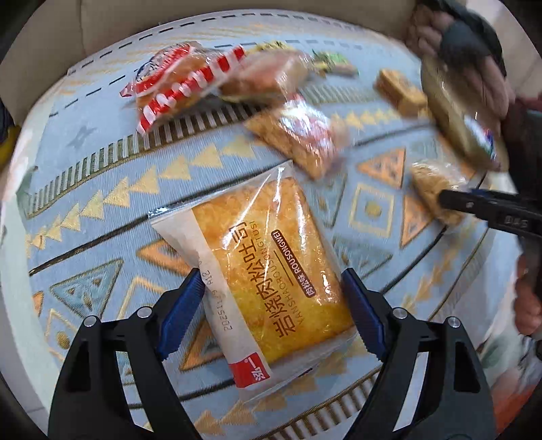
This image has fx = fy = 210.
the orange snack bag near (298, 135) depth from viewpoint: 15 centimeters
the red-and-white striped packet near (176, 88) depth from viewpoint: 13 centimeters
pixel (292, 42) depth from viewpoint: 24 centimeters
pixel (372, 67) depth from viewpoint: 26 centimeters
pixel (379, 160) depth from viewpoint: 18 centimeters
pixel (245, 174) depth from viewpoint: 15 centimeters
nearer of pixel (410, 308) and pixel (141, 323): Pixel (141, 323)
